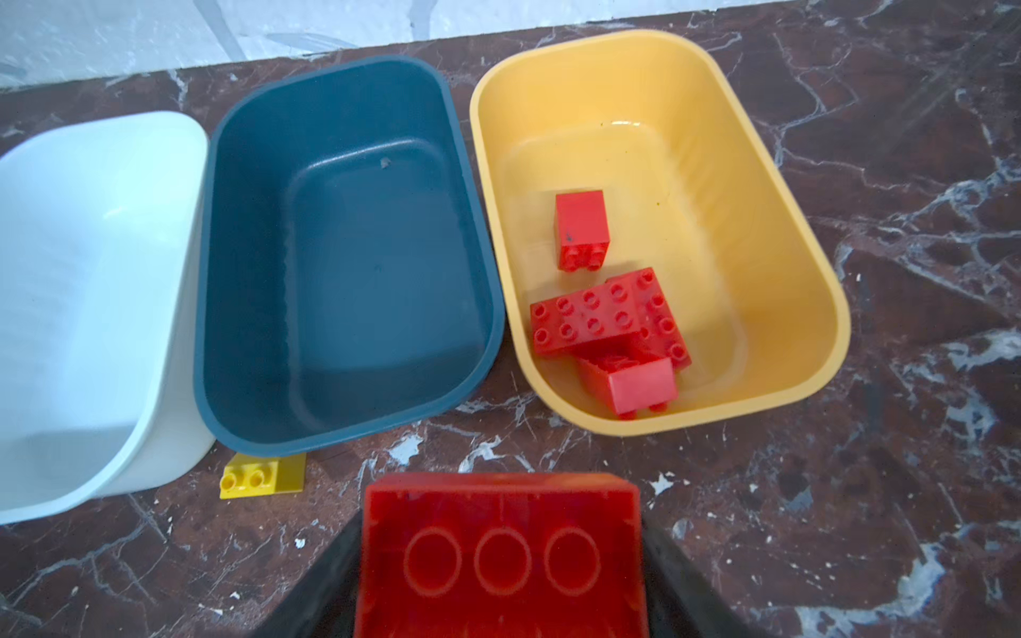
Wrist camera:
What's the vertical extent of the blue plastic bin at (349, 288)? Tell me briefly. Its top is 6.6 cm up.
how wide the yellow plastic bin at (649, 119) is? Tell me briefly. Best guess: 16.4 cm.
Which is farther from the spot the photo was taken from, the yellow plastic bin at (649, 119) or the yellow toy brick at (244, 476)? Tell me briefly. The yellow plastic bin is the more distant one.
